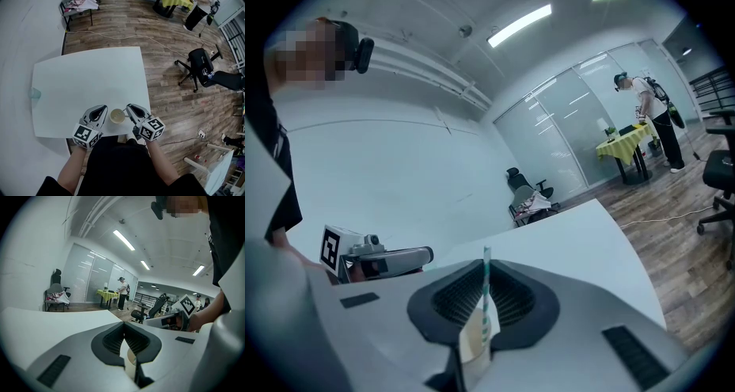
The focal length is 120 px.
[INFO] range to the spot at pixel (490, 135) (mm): 2539
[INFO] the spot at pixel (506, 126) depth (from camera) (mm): 2366
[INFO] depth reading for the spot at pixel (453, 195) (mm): 1156
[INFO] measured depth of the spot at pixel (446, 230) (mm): 938
